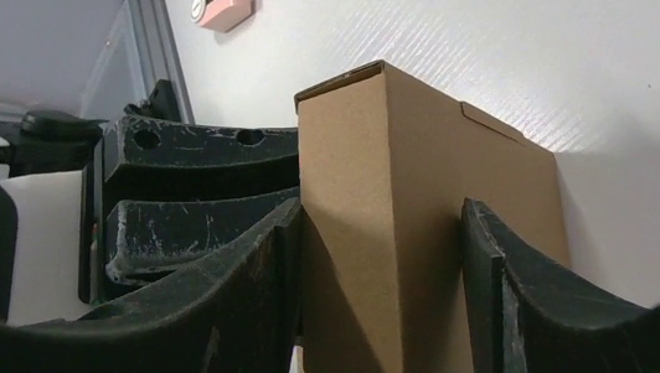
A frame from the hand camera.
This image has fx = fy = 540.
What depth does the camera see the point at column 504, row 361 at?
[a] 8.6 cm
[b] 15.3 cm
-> a
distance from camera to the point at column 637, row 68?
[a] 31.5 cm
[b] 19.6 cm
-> b
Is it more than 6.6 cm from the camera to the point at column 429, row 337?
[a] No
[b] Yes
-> b
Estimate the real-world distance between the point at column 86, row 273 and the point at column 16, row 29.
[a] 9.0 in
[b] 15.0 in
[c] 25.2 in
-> c
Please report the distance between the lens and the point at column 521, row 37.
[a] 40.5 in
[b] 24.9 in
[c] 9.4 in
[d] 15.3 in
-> c
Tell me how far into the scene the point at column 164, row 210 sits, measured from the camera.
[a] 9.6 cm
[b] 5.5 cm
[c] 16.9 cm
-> c
